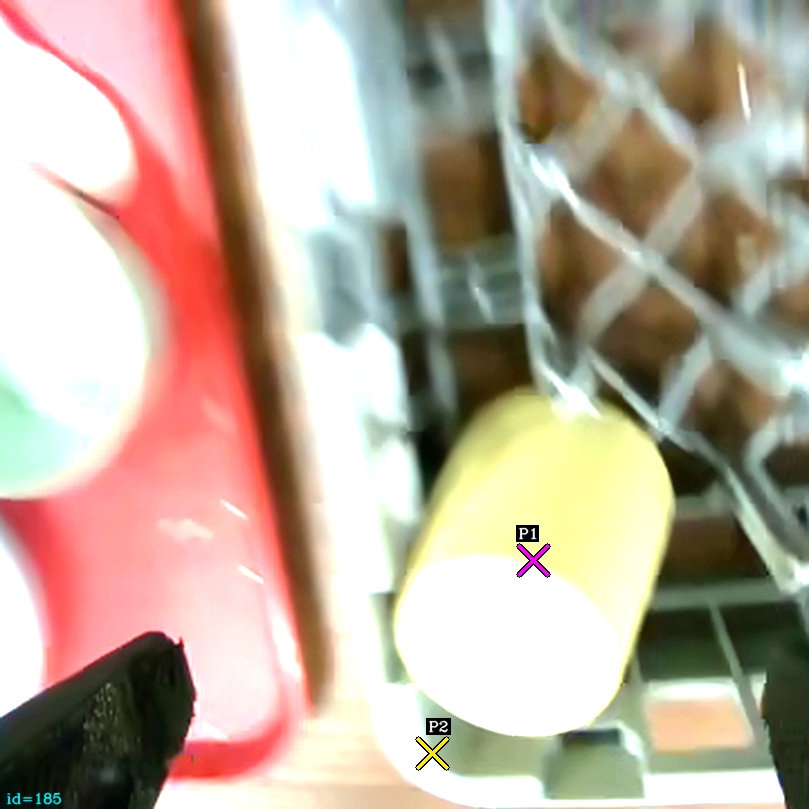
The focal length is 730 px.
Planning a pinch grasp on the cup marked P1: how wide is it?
Around 6.4 cm.
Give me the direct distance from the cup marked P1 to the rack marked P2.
Around 7.0 cm.
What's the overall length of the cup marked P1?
Around 9.9 cm.
